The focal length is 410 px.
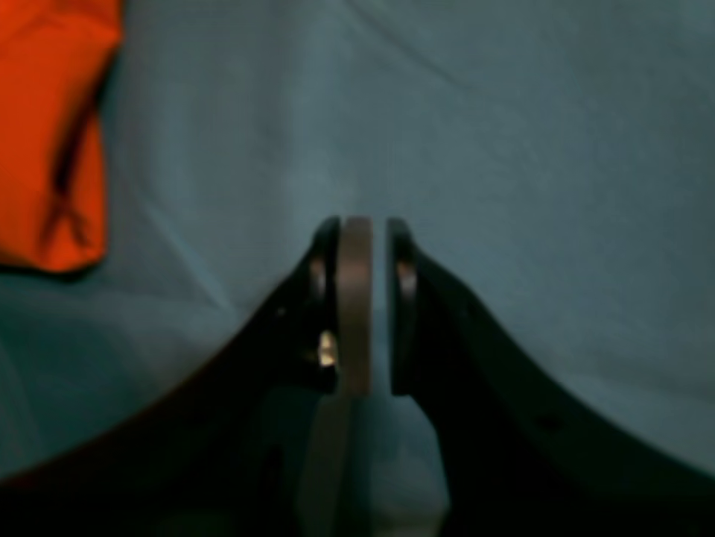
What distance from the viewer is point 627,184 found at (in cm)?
11.7

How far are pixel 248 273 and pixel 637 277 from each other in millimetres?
139

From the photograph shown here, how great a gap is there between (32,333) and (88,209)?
0.084 metres

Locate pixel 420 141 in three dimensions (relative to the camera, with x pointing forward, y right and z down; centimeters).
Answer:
(14.1, 2.2, -4.4)

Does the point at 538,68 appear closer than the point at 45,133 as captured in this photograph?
Yes

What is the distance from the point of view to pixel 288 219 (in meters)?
0.163

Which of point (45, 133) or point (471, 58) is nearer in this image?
point (471, 58)

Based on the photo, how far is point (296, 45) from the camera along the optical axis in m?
0.159

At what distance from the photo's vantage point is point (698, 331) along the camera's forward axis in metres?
0.111

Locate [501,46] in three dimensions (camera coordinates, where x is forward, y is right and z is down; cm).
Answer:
(13.0, 4.7, -7.1)

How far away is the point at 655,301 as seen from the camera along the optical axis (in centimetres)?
11.5

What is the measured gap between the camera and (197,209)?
182 millimetres

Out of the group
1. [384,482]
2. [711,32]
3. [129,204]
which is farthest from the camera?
[129,204]

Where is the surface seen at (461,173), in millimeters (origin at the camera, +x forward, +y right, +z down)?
(136, 35, -32)

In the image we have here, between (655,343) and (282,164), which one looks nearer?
(655,343)

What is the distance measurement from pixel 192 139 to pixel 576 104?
15.2cm

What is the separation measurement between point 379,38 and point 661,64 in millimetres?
89

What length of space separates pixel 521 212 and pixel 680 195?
43 millimetres

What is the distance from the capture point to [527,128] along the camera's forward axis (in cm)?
12.7

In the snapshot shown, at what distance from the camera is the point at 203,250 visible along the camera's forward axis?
18.1 centimetres

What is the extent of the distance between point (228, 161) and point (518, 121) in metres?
0.115

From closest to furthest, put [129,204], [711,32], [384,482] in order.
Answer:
[711,32] < [384,482] < [129,204]

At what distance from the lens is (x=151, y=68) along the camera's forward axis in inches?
7.47
